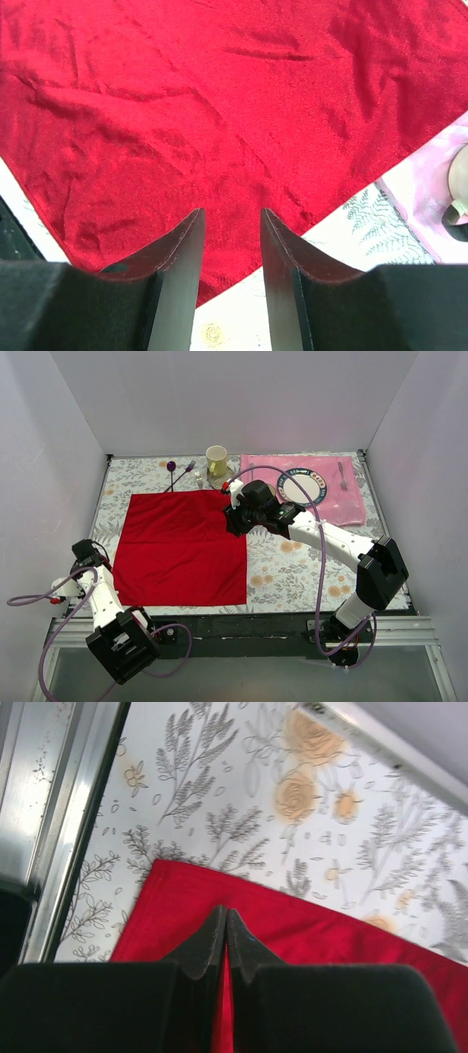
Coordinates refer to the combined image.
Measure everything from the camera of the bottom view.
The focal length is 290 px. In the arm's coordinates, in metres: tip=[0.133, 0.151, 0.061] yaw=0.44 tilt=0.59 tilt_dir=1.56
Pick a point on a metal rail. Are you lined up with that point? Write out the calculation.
Metal rail: pixel (44, 812)
Going straight down, the gripper lands at: (208, 885)
Gap right in the picture ≈ -0.089 m
Gap up in the picture ≈ 0.050 m
Picture right, in the arm's axes = (cos(yaw), sin(yaw)) = (cos(0.44), sin(0.44)) = (0.905, 0.426)
Picture up, in the arm's axes = (-sin(yaw), cos(yaw)) = (-0.426, 0.905)
Move = gap right · picture right + gap up · picture up = -0.089 · (0.905, 0.426) + 0.050 · (-0.426, 0.905) = (-0.102, 0.007) m
Goal = tip + move = (0.133, 0.151) + (-0.102, 0.007) = (0.031, 0.158) m
Length of the move = √((-0.102)² + 0.007²) = 0.102 m
Lined up (within 0.02 m)? 0.102 ≥ 0.02, so no
